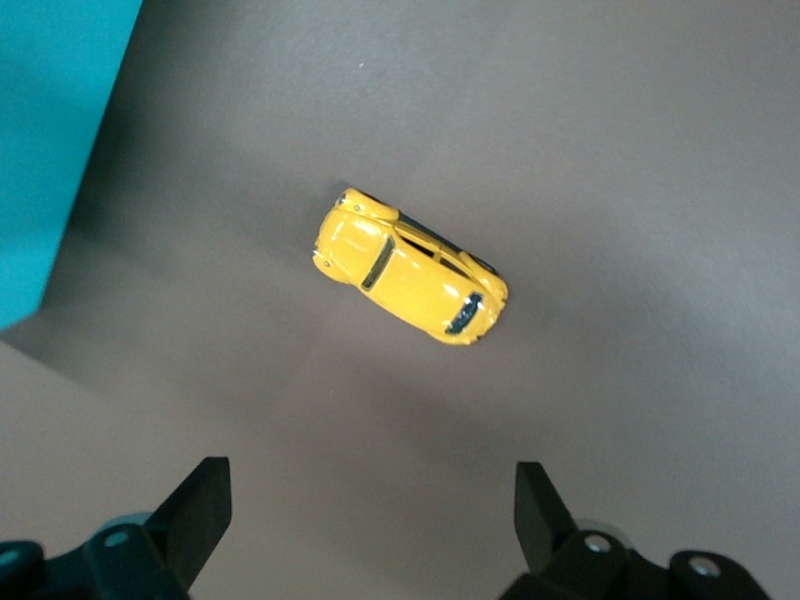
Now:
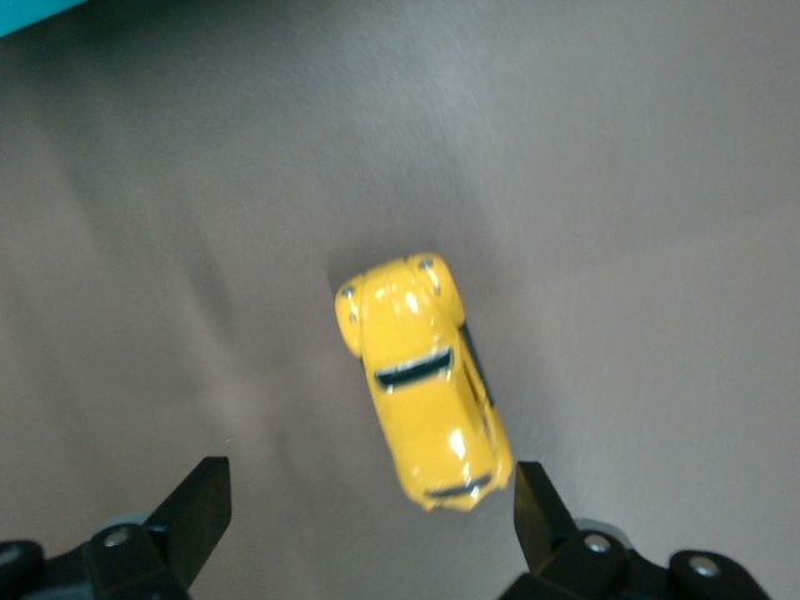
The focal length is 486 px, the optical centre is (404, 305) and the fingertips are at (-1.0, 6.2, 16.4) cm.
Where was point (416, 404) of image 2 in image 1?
[393, 283]
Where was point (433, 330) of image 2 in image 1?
[373, 234]
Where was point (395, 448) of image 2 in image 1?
[404, 316]
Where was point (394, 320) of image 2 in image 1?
[350, 247]
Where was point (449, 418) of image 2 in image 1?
[420, 276]
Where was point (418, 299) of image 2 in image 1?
[358, 223]
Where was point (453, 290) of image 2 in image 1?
[369, 201]
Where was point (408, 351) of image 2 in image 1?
[369, 258]
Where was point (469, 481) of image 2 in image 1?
[468, 301]
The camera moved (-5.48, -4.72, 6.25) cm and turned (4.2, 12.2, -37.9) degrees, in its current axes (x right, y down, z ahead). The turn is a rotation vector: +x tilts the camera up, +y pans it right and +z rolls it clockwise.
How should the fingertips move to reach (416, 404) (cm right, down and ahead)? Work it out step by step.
Same point in image 1: (393, 283)
Lens distortion: small
Without the rotation = (393, 283) rotated by (-4.2, -12.2, 37.9) degrees = (300, 280)
Shift in y = 280 - 404 = -124 px
Pixels from centre = 280 - 305 = -25 px
Depth = (focal length * move down - pixels from centre * move ahead) / shift = (486 * (-4.72) - (-25) * 6.25) / (-124) = (-2293.92 - (-156.25)) / (-124) = -2137.67 / (-124) = 17.2 cm
Right of the camera = (x - centre x) * depth / focal length = (416 - 404) * 17.2 / 486 = 0.4 cm
Down from the camera = (y - centre y) * depth / focal length = (404 - 305) * 17.2 / 486 = 3.5 cm
From the fingertips = (right, down, depth) - fingertips = (0.4, 3.5, 17.2) - (-1.0, 6.2, 16.4) = (1.4, -2.7, 0.8) cm
Between the fingers? no
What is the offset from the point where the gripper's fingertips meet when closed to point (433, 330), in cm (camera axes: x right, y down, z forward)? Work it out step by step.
Same point in image 1: (373, 234)
Lens distortion: small
Without the rotation = (373, 234) rotated by (-4.2, -12.2, 37.9) degrees = (315, 229)
Shift in x = 315 - 433 = -118 px
Pixels from centre = 315 - 404 = -89 px
Depth = (focal length * move right - pixels from centre * move ahead) / shift = (486 * (-5.48) - (-89) * 6.25) / (-118) = (-2663.28 - (-556.25)) / (-118) = -2107.03 / (-118) = 17.9 cm
Right of the camera = (x - centre x) * depth / focal length = (433 - 404) * 17.9 / 486 = 1.1 cm
Down from the camera = (y - centre y) * depth / focal length = (330 - 305) * 17.9 / 486 = 0.9 cm
From the fingertips = (right, down, depth) - fingertips = (1.1, 0.9, 17.9) - (-1.0, 6.2, 16.4) = (2.1, -5.3, 1.5) cm
Between the fingers? no
